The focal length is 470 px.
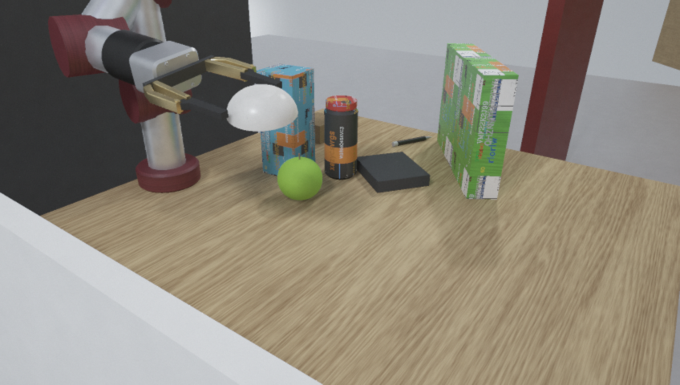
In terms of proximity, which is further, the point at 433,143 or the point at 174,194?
the point at 433,143

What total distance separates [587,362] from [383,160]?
50.4 cm

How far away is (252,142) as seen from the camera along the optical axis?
3.399ft

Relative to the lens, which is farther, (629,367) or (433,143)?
(433,143)

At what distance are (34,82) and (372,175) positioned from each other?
68.3 cm

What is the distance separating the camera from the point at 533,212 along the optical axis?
760 mm

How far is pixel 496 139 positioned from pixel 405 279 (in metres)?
0.298

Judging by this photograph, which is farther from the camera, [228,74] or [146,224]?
[146,224]

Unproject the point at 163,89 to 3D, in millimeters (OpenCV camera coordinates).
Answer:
(-207, -121, 558)

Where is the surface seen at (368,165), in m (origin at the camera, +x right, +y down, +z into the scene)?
(0.052, -0.049, 0.869)

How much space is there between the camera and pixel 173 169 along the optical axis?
815 mm

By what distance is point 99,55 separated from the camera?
2.078 ft

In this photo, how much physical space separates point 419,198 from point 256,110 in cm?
37.8

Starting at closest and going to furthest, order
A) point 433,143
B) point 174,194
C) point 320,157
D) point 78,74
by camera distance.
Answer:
1. point 78,74
2. point 174,194
3. point 320,157
4. point 433,143

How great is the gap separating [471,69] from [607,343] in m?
0.461

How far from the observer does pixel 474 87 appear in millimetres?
758

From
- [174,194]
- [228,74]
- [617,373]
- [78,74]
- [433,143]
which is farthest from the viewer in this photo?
[433,143]

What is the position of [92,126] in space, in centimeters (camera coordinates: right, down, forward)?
(-54.3, -14.5, 103.8)

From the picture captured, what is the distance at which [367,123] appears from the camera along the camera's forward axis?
116.2 cm

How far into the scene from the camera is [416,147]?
3.340ft

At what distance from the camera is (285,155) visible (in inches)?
33.33

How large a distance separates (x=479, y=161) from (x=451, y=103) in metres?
0.196

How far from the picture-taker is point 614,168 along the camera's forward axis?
2.589m
